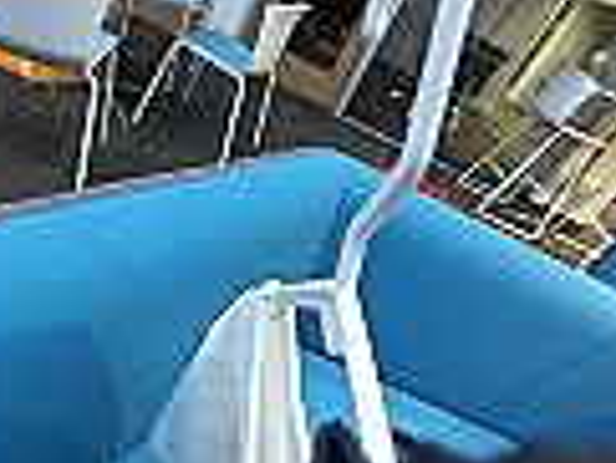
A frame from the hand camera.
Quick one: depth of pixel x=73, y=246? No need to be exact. 38 cm
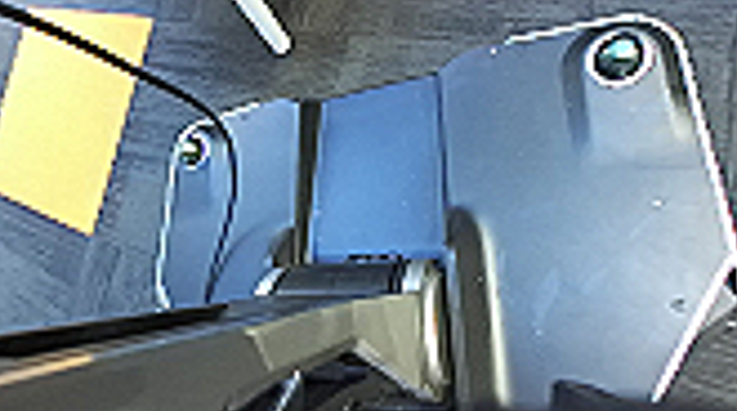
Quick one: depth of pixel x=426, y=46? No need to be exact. 81 cm
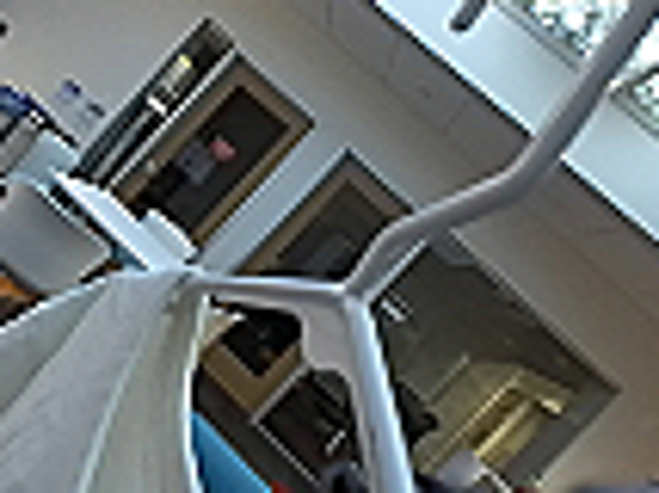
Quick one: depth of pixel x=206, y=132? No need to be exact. 483 cm
